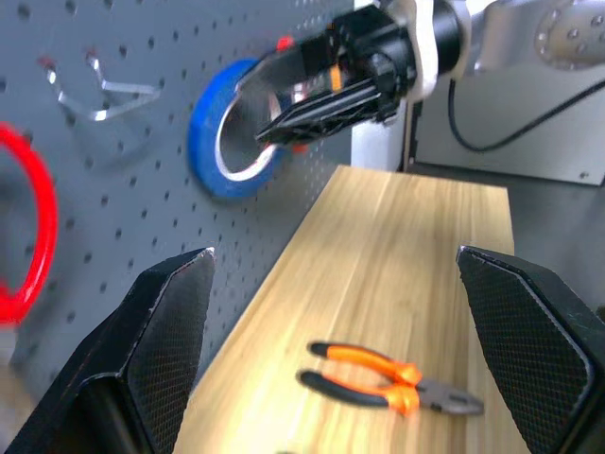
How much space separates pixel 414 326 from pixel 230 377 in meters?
0.18

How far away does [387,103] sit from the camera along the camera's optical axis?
0.24 m

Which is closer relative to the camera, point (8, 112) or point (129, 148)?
point (8, 112)

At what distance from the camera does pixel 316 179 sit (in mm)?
609

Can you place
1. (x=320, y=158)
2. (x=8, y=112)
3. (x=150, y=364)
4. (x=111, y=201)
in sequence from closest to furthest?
(x=150, y=364) → (x=8, y=112) → (x=111, y=201) → (x=320, y=158)

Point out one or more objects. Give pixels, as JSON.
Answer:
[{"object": "blue tape roll", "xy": [229, 132]}]

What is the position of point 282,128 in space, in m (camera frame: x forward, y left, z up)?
(0.242, 0.013, 0.066)

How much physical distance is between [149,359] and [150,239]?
226 millimetres

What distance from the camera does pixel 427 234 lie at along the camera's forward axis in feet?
1.59

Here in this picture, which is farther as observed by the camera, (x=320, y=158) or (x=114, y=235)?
(x=320, y=158)

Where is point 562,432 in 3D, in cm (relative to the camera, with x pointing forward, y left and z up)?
(6.3, -4.4, -3.5)

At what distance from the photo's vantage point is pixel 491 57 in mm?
260

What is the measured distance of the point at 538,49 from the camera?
0.824ft

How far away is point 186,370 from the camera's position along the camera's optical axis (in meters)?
0.08

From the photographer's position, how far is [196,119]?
281 mm

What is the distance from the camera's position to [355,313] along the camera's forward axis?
38.7 centimetres

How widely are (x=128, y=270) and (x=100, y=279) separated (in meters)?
0.02

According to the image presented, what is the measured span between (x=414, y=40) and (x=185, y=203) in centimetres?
20.5
